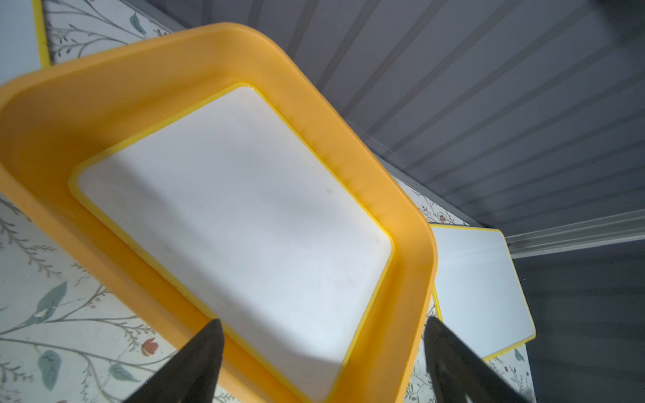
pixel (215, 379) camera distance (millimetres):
87
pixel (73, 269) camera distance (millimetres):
173
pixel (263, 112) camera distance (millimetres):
291
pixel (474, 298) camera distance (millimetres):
404
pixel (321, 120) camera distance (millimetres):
282
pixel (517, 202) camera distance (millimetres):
454
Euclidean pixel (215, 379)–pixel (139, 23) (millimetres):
357
